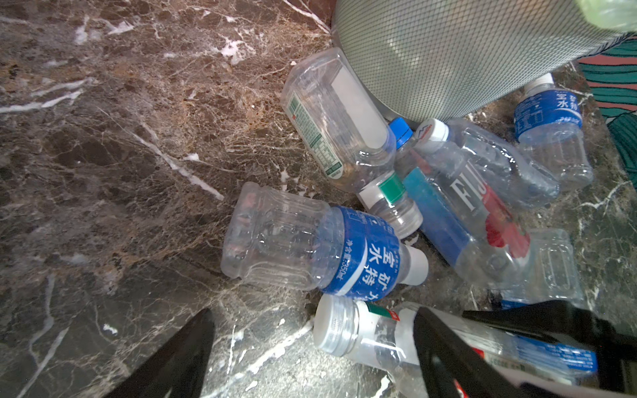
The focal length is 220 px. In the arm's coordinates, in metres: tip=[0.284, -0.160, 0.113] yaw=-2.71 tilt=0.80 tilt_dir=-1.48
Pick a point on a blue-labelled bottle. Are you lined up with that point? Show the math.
Blue-labelled bottle: at (297, 243)
Spot straight below the gripper: (270, 291)
Error right in the picture ≈ 0.006 m
Error up in the picture ≈ 0.032 m
Picture right, in the arm's axes = (cos(yaw), sin(yaw)) = (cos(-2.71), sin(-2.71)) = (-0.908, -0.418)
Picture up, in the arm's axes = (-sin(yaw), cos(yaw)) = (0.418, -0.908)
Move = error right × picture right + error up × picture up = 0.006 × (-0.908, -0.418) + 0.032 × (0.418, -0.908) = (0.008, -0.032) m
Target = tip + move = (0.284, -0.160) + (0.008, -0.032) = (0.292, -0.192) m
Distance to move = √(0.008² + (-0.032)²) = 0.033 m
Lined up (within 0.02 m)? 0.033 ≥ 0.02, so no
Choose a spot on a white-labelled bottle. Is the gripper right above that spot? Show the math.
White-labelled bottle: at (332, 113)
Spot straight below the gripper: (270, 291)
Error right in the picture ≈ 0.036 m
Error up in the picture ≈ 0.130 m
Picture right, in the arm's axes = (cos(yaw), sin(yaw)) = (cos(-2.71), sin(-2.71)) = (-0.908, -0.418)
Picture up, in the arm's axes = (-sin(yaw), cos(yaw)) = (0.418, -0.908)
Move = error right × picture right + error up × picture up = 0.036 × (-0.908, -0.418) + 0.130 × (0.418, -0.908) = (0.022, -0.133) m
Target = tip + move = (0.284, -0.160) + (0.022, -0.133) = (0.306, -0.293) m
Distance to move = √(0.022² + (-0.133)²) = 0.135 m
Lined up (within 0.02 m)? 0.135 ≥ 0.02, so no
